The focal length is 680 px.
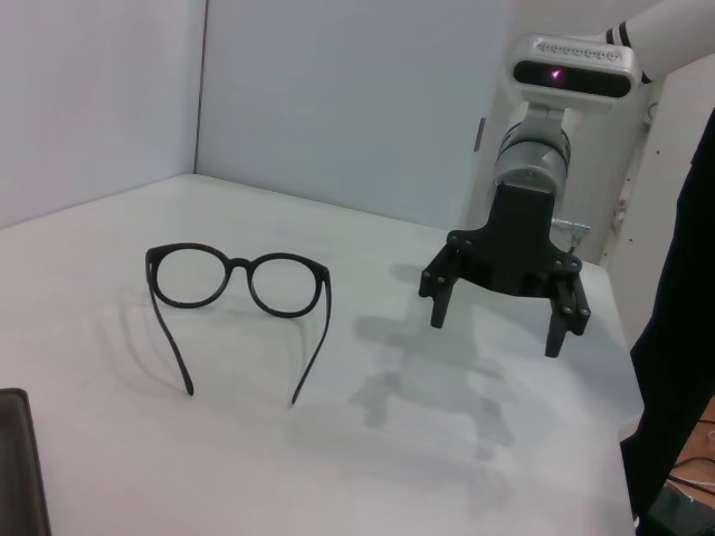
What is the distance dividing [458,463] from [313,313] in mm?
217

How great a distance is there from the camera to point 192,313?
55.0 centimetres

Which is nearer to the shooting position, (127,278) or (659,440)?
(127,278)

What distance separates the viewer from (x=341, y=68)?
2.874 ft

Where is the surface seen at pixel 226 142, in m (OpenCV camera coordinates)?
(-0.173, -0.180, 0.948)

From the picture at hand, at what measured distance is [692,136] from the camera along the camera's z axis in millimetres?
1781

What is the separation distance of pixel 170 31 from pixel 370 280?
40.4cm

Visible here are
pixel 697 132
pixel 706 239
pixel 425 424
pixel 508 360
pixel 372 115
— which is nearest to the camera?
pixel 425 424

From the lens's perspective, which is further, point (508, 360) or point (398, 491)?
point (508, 360)

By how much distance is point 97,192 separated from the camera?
0.77 m

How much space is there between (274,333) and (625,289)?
1.63 metres

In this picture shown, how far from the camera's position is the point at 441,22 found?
2.738 feet

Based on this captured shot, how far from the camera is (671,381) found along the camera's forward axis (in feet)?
3.66

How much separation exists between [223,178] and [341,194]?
0.17 meters

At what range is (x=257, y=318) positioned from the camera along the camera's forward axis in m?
0.56

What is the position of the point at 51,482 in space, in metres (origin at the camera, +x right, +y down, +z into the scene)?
(-0.149, 0.106, 0.344)

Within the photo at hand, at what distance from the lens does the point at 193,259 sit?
0.66 metres

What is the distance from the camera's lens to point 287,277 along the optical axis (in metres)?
0.66

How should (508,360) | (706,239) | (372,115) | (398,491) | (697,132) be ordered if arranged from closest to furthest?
(398,491) → (508,360) → (372,115) → (706,239) → (697,132)

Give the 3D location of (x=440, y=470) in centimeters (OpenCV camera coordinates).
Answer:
(5.3, 11.8, 40.3)

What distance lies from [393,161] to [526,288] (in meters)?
0.49

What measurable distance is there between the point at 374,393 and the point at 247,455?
4.58 inches

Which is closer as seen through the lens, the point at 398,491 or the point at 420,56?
the point at 398,491
